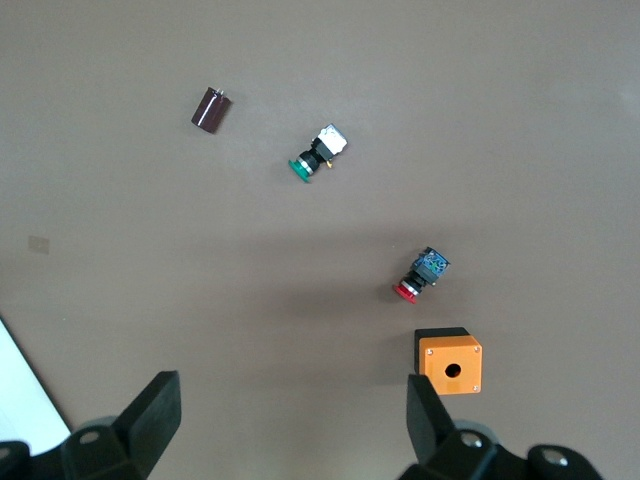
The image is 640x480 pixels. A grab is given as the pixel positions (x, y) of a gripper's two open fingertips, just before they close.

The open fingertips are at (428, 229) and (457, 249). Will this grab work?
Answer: No

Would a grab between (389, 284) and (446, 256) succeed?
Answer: Yes

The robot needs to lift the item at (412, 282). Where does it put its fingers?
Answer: [[402, 299], [437, 247]]

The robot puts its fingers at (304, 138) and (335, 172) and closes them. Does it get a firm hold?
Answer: Yes

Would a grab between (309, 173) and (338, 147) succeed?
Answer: No

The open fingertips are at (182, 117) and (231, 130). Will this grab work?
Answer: Yes

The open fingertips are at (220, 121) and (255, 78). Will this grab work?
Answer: No

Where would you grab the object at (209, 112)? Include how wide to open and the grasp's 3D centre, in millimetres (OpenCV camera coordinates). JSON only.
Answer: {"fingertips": [[195, 101], [229, 120]], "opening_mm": 50, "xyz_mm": [-146, -173, 512]}

